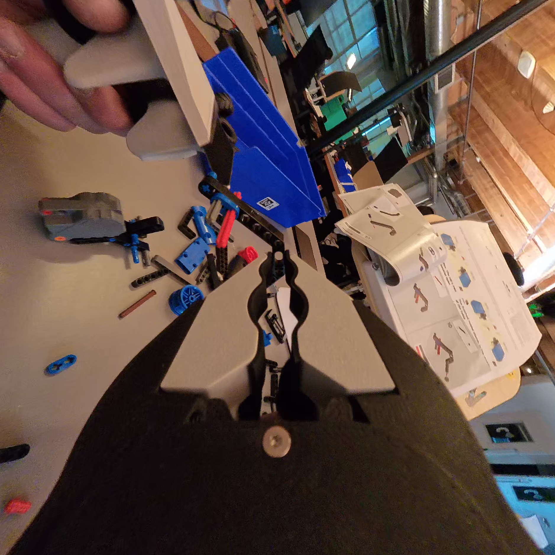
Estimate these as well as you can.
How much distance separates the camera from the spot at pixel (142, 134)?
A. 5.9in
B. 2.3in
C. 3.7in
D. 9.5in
A.
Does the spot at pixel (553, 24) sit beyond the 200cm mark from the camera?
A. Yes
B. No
A.
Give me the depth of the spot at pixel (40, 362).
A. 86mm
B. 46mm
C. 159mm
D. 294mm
C.
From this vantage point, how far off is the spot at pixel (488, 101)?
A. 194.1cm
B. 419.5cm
B.
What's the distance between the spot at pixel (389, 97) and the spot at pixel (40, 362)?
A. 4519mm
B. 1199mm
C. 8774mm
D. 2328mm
B.
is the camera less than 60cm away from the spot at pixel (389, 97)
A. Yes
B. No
B.
